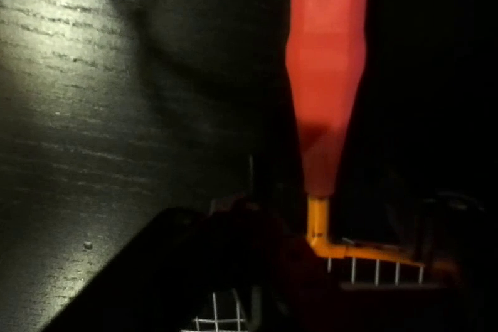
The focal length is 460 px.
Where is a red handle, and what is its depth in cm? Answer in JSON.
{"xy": [325, 55], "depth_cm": 14.7}
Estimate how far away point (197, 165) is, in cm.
19.2
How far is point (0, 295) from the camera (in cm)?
21.9
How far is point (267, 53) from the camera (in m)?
0.175
